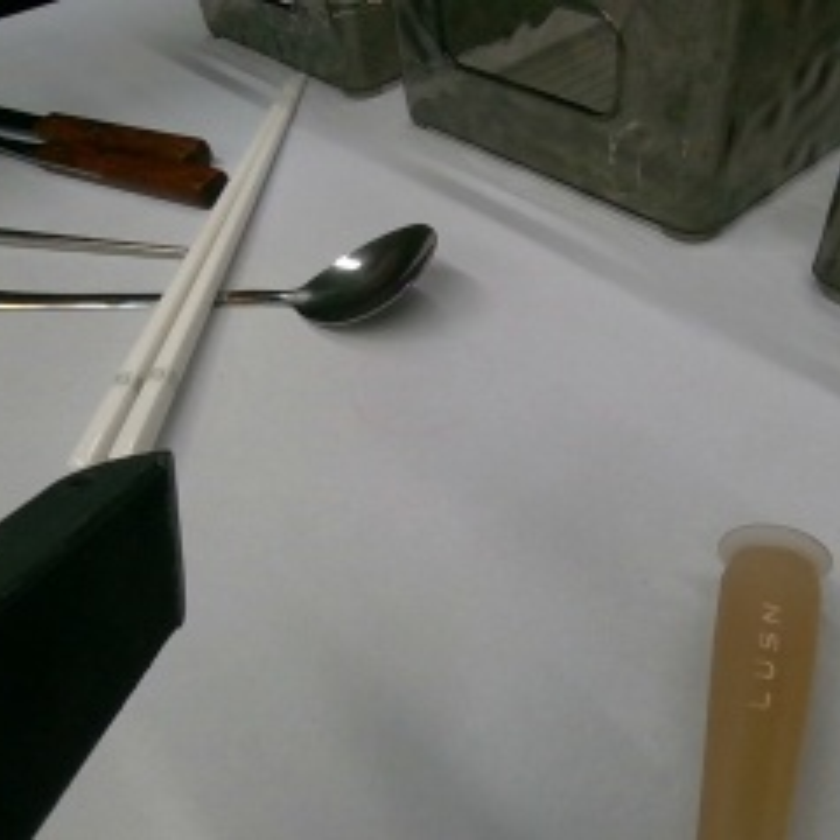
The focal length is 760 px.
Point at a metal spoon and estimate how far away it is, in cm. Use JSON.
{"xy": [348, 292], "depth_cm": 22.2}
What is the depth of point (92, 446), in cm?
19.9
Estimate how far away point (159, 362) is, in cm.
21.8
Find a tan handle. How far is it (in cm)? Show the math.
Pixel: (768, 631)
Opposite edges: (710, 680), (811, 689)
Apparent span = √((811 - 710)² + (689 - 680)²) = 101 px
Actual span ≈ 1.6 cm
Distance from the camera = focal length × actual span / apparent span = 760 × 1.6 / 101 = 12.0 cm
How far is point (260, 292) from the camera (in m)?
0.241
